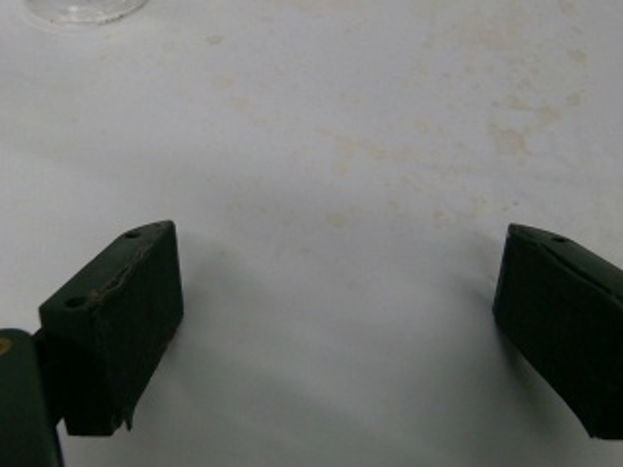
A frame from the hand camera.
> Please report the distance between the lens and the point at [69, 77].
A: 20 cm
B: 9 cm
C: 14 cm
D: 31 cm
C
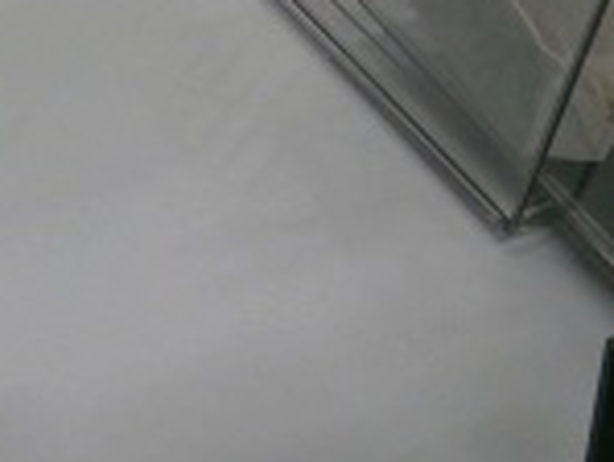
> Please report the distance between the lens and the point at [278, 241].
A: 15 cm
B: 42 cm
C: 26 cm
A
